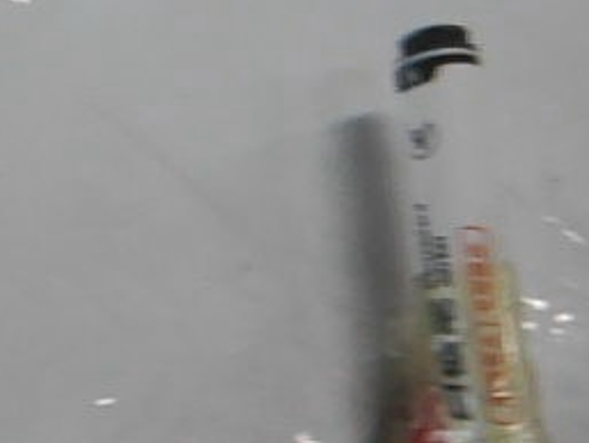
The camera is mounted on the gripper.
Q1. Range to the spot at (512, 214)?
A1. around 24 cm

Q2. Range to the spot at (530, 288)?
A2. around 24 cm

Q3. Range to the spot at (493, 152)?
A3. around 24 cm

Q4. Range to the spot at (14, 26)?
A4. around 19 cm

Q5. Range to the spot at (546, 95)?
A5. around 26 cm

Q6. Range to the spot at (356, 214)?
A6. around 22 cm

